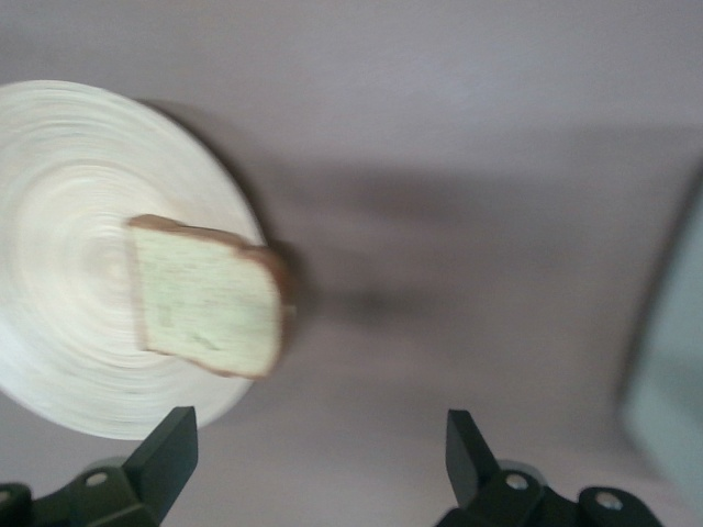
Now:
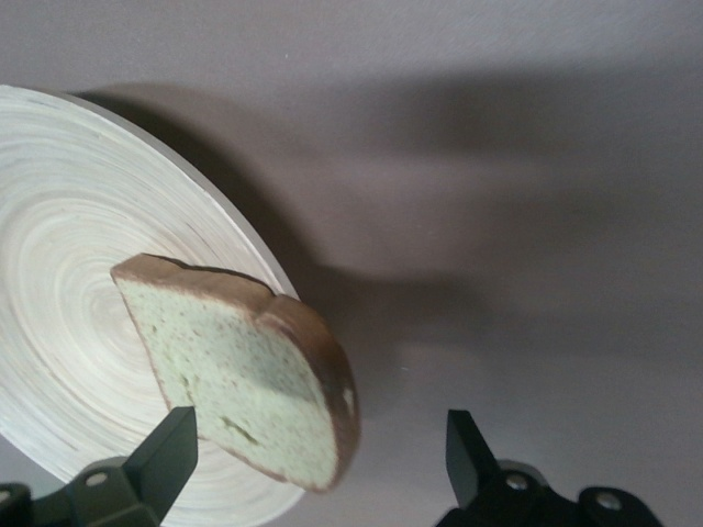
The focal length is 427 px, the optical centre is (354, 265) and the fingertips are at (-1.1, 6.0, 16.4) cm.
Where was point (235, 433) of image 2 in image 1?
[200, 343]
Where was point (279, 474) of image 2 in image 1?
[230, 371]
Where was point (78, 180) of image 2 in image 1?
[116, 155]
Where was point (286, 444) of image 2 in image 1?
[242, 345]
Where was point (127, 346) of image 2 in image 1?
[111, 286]
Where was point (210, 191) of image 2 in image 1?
[225, 176]
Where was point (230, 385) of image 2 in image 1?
[206, 304]
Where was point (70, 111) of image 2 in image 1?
[140, 113]
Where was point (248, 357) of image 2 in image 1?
[230, 281]
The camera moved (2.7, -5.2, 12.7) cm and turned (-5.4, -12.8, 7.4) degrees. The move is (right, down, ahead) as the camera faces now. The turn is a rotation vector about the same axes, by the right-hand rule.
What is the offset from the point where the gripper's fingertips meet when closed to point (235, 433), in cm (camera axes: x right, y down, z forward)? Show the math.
In image 1: (200, 343)
Lens distortion: small
Corrected for the turn = (200, 343) rotated by (5.4, 12.8, -7.4) degrees = (310, 311)
Parallax in y = 311 − 433 = -122 px
Pixels from centre = 311 − 265 = 46 px
Depth = (focal length × move down − pixels from centre × move ahead) / parallax = (427 × (-5.2) − 46 × 12.7) / (-122) = (-2220.4 − 584.2) / (-122) = -2804.6 / (-122) = 23.0 cm
Right of the camera = (x − centre x) × depth / focal length = (235 − 354) × 23.0 / 427 = -6.4 cm
Down from the camera = (y − centre y) × depth / focal length = (433 − 265) × 23.0 / 427 = 9.0 cm
Offset = (right, down, depth) − fingertips = (-6.4, 9.0, 23.0) − (-1.1, 6.0, 16.4) = (-5.3, 3.0, 6.6) cm
Would closing now pinch that exact spot? no
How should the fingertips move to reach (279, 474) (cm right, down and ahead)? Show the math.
In image 1: (230, 371)
Lens distortion: small
Corrected for the turn = (230, 371) rotated by (5.4, 12.8, -7.4) degrees = (341, 334)
Parallax in y = 334 − 474 = -140 px
Pixels from centre = 334 − 265 = 69 px
Depth = (focal length × move down − pixels from centre × move ahead) / parallax = (427 × (-5.2) − 69 × 12.7) / (-140) = (-2220.4 − 876.3) / (-140) = -3096.7 / (-140) = 22.1 cm
Right of the camera ≈ -3.9 cm
Down from the camera ≈ 11.0 cm
Offset = (right, down, depth) − fingertips = (-3.9, 11.0, 22.1) − (-1.1, 6.0, 16.4) = (-2.8, 5.0, 5.7) cm
Would closing now pinch that exact spot? no
